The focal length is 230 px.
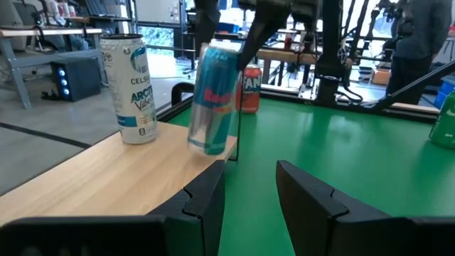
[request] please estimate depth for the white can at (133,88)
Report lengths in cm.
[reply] 32.4 centimeters.
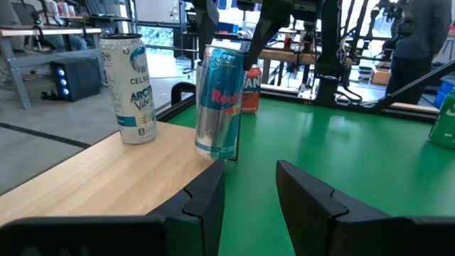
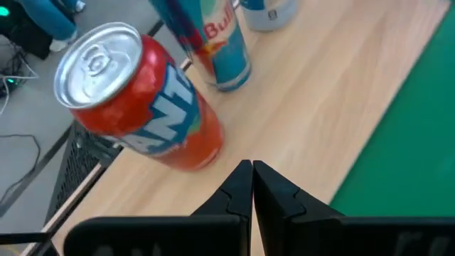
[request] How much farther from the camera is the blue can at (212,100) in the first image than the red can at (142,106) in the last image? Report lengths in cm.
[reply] 15.7 centimeters.
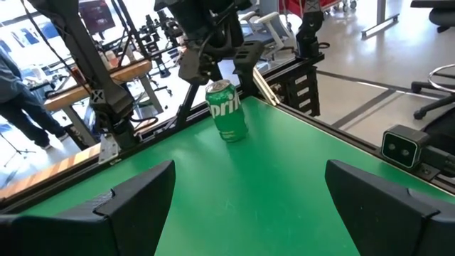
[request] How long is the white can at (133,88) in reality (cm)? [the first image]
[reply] 16.1 centimeters.
